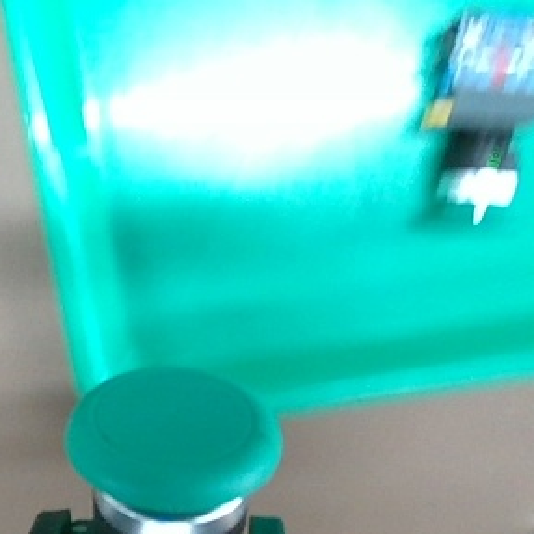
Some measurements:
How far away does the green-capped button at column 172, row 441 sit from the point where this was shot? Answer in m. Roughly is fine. ~0.12 meters
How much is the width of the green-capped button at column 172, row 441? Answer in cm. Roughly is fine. ~4 centimeters
